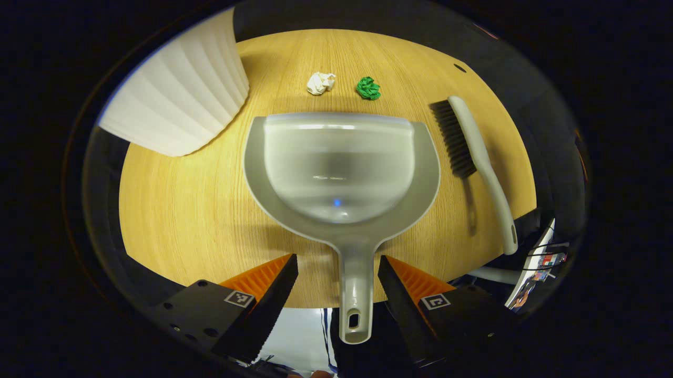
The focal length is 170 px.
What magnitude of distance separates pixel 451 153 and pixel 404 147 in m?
0.109

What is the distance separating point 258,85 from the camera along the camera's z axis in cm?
19.9

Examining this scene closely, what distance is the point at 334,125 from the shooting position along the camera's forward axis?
0.176 meters

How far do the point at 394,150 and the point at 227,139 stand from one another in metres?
0.215

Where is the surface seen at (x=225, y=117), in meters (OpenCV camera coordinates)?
(-0.143, -0.108, 0.160)

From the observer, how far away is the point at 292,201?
0.537 ft

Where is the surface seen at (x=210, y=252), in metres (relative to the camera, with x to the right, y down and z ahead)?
(-0.161, 0.090, 0.153)

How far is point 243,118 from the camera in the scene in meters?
0.185

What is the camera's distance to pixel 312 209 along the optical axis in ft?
0.537

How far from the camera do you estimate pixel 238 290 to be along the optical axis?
0.072 metres

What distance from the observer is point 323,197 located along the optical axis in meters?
0.168

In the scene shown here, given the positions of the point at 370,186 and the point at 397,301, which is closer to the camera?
the point at 397,301

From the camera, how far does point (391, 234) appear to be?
5.39 inches

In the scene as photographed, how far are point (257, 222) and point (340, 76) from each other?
279mm

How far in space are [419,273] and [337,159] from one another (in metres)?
0.148

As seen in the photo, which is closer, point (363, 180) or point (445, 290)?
point (445, 290)

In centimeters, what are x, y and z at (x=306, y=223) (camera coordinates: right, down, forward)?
(-2.8, 3.5, 15.2)

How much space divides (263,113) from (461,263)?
0.404 metres

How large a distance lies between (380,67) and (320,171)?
0.276 metres

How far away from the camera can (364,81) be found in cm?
19.7
